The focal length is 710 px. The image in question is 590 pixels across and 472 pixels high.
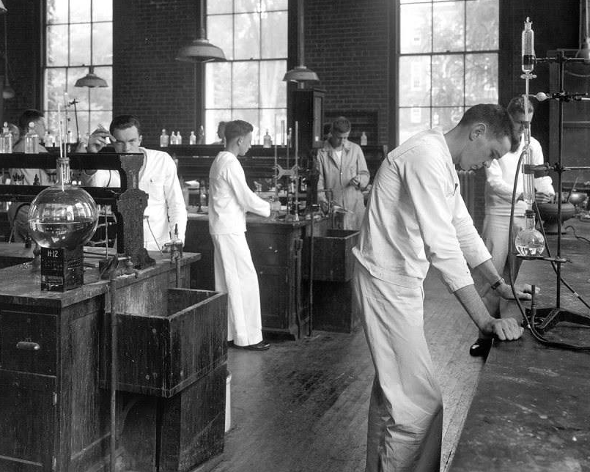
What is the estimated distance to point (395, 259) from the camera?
2514 mm

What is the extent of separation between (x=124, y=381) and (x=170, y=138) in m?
8.20

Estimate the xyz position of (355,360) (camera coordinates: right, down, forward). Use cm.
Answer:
(41, 84, 478)

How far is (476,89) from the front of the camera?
9.62 m

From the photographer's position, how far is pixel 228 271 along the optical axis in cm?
496

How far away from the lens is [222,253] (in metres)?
4.98

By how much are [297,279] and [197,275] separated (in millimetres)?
857

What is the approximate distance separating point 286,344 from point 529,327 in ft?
10.1

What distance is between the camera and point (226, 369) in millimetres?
3240

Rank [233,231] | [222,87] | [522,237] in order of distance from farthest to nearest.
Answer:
[222,87] → [233,231] → [522,237]

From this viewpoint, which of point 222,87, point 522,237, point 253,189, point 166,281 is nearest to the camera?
point 522,237

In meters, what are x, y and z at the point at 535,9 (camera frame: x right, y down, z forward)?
(3.16, -2.97, 9.23)

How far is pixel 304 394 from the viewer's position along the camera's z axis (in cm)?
409

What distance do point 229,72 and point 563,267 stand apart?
26.4 ft

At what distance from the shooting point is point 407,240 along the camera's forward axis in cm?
250

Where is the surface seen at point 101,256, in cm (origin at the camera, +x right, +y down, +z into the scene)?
(-91, 10, 335)

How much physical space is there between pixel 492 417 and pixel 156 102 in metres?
10.1

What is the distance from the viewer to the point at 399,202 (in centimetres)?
249

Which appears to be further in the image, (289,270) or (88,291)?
(289,270)

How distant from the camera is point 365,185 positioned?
288 inches

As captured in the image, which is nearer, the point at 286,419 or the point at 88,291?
the point at 88,291

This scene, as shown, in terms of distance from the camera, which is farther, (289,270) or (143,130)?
(143,130)

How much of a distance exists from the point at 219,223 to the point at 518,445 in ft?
12.1
